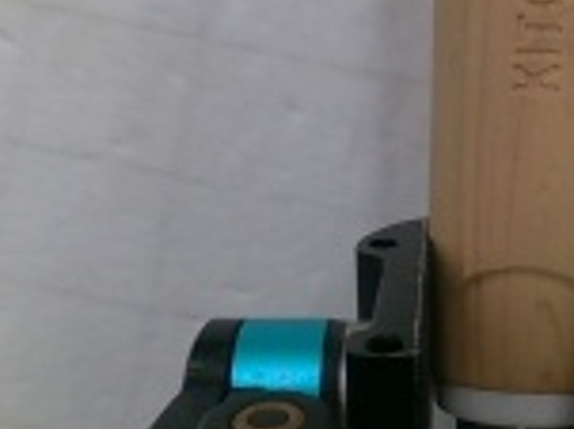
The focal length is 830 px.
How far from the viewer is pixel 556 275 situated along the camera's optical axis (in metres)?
0.074

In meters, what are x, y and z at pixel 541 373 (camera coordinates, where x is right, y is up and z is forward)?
(0.024, -0.015, 0.076)

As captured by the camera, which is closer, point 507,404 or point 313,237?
point 507,404

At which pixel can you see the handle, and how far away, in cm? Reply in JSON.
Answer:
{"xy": [541, 81], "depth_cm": 7.3}

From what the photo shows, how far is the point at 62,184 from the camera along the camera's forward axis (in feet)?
0.409

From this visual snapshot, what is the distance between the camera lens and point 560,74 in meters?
0.073

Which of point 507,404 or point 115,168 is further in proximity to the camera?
point 115,168

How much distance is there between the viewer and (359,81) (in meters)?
0.118

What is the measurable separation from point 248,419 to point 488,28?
41mm

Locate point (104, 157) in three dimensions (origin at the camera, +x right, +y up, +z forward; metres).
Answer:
(-0.025, 0.008, 0.124)

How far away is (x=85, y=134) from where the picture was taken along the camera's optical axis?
0.124m

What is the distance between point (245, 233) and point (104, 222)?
0.066ft

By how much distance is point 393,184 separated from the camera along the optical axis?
0.116 metres

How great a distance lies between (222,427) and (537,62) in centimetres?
4.2

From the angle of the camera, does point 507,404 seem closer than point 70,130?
Yes

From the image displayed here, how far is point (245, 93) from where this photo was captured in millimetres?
121

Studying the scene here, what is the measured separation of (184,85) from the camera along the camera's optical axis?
0.122 metres

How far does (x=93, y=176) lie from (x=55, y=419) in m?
0.035
